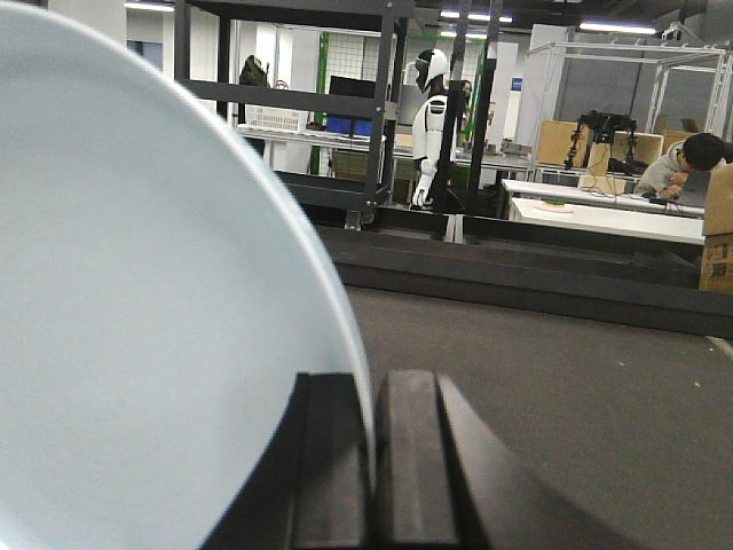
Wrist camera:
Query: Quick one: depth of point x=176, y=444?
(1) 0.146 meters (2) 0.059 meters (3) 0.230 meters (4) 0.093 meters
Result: (1) 0.146 meters
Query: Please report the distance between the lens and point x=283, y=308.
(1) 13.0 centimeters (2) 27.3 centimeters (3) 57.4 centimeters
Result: (1) 13.0 centimeters
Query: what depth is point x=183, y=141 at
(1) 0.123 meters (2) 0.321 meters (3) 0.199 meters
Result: (1) 0.123 meters
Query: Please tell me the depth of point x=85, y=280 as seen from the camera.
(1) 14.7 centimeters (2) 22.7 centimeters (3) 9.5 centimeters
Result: (1) 14.7 centimeters
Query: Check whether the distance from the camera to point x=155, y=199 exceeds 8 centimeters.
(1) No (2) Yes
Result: (2) Yes
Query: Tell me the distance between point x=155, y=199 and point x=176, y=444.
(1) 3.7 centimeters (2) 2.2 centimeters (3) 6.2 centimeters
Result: (3) 6.2 centimeters
